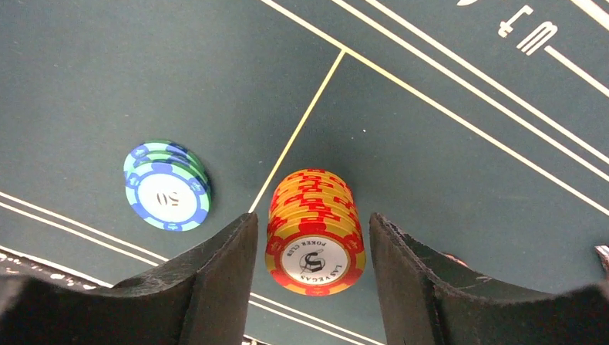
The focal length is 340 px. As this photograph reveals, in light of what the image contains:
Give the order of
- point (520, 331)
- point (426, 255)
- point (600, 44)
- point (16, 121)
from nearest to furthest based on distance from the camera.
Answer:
point (520, 331) → point (426, 255) → point (600, 44) → point (16, 121)

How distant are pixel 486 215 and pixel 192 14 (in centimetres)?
16.4

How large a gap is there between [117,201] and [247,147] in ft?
0.26

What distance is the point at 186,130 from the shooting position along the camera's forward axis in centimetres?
15.5

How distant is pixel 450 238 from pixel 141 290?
6.13 inches

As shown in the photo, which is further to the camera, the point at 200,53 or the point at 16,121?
the point at 16,121

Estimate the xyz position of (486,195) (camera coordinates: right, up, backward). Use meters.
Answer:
(0.090, -0.011, -0.161)

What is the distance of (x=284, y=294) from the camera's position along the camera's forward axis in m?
0.21

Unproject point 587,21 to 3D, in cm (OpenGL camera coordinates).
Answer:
(10.6, 5.6, -12.1)

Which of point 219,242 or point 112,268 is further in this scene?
point 112,268

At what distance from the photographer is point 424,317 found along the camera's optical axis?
0.08 meters

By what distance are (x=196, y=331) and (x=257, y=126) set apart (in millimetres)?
97

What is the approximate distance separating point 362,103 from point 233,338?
10.2cm

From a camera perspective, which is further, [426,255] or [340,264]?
[340,264]

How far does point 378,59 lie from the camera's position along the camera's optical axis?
13.4 centimetres

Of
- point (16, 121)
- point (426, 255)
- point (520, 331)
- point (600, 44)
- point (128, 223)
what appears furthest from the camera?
point (128, 223)

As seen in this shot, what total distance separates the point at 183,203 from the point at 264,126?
55mm

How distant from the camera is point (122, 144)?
0.529 ft

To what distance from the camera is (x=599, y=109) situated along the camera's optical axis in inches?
5.39

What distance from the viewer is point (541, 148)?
0.483ft

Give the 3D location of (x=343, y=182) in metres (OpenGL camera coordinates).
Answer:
(0.019, -0.005, -0.160)

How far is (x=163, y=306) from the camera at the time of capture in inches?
2.23

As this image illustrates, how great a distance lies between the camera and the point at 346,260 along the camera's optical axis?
0.13 m
